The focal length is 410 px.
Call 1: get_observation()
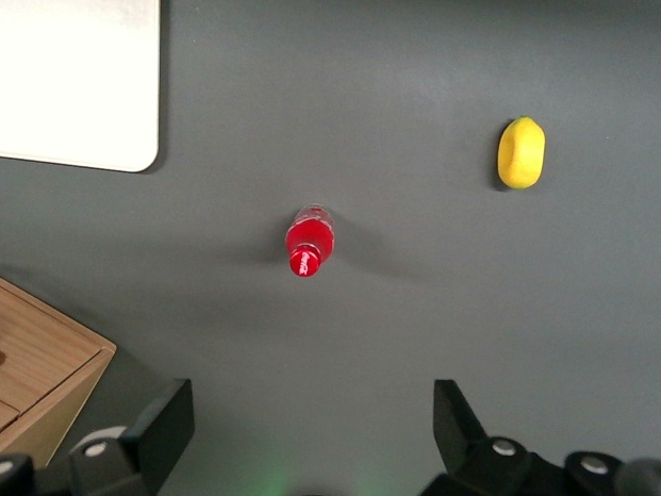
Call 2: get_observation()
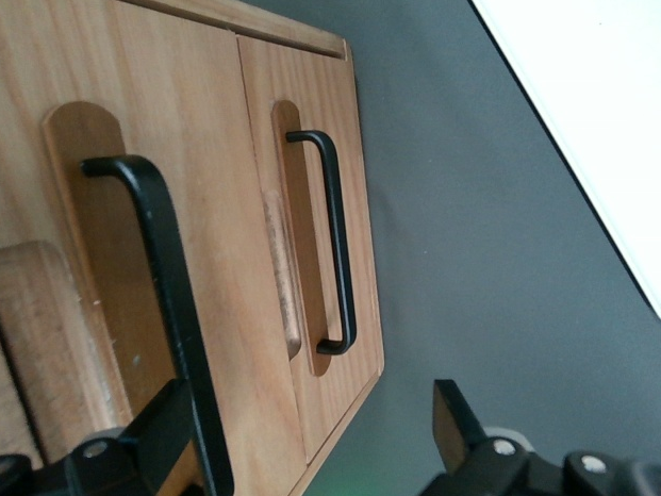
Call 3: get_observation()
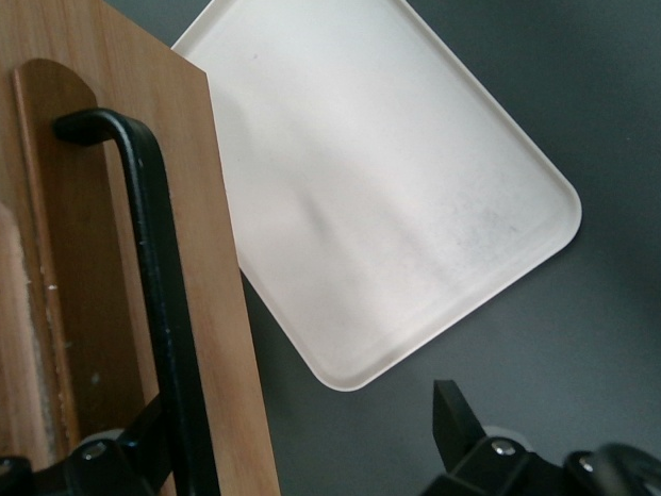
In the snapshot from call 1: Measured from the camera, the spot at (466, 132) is 52 cm away.
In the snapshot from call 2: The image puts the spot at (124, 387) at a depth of 17 cm.
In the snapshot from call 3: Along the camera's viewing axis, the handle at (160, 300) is 12 cm out.
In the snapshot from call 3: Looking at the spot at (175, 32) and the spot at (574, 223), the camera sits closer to the spot at (574, 223).
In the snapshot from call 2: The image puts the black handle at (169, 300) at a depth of 16 cm.
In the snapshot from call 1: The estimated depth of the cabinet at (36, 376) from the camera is 48 cm.
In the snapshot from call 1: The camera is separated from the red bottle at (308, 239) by 40 cm.
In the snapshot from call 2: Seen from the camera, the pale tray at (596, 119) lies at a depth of 30 cm.
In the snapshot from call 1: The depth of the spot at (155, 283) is 58 cm.
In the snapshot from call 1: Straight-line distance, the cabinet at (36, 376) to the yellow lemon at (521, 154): 63 cm.
